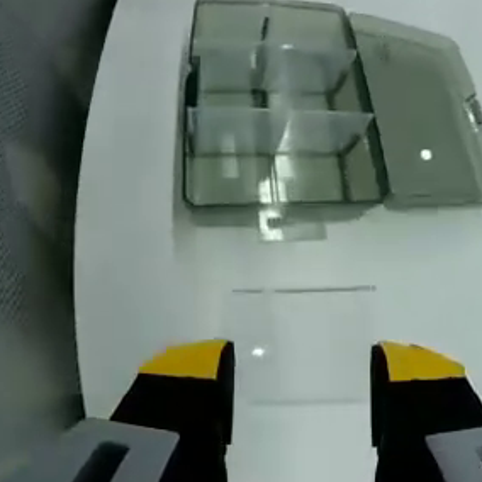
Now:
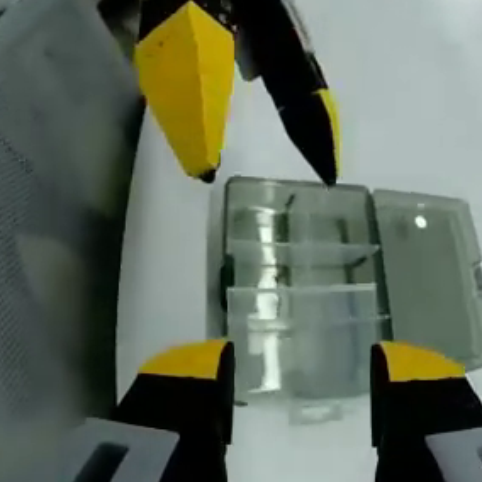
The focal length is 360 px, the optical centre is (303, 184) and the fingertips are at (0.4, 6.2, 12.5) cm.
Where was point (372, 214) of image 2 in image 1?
[350, 36]
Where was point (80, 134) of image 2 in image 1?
[60, 11]
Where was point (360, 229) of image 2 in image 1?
[339, 49]
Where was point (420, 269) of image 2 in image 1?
[407, 92]
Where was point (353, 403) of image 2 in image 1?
[340, 226]
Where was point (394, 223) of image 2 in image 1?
[375, 47]
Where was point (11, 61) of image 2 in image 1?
out of view
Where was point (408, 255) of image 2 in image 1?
[392, 77]
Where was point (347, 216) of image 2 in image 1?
[324, 37]
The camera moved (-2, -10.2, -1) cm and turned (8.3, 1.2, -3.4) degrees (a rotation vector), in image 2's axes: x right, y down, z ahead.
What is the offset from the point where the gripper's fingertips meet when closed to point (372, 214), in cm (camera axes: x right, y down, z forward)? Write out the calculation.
Match in image 1: (350, 36)
Lens distortion: too large to triangulate
Estimated depth ≈ 28.8 cm
Right of the camera = (x - centre x) · depth / focal length = (372 - 303) · 28.8 / 360 = 5.5 cm
Down from the camera = (y - centre y) · depth / focal length = (214 - 184) · 28.8 / 360 = 2.4 cm
From the fingertips = (right, down, depth) - fingertips = (5.5, 2.4, 28.8) - (0.4, 6.2, 12.5) = (5.1, -3.8, 16.3) cm
Would closing now pinch that exact spot? no
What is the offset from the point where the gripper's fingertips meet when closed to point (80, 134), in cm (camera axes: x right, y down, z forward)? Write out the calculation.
Match in image 1: (60, 11)
Lens distortion: too large to triangulate
Estimated depth ≈ 25.1 cm
Right of the camera ≈ -18.2 cm
Down from the camera ≈ -4.0 cm
From the fingertips = (right, down, depth) - fingertips = (-18.2, -4.0, 25.1) - (0.4, 6.2, 12.5) = (-18.6, -10.2, 12.6) cm
Would closing now pinch that exact spot? no
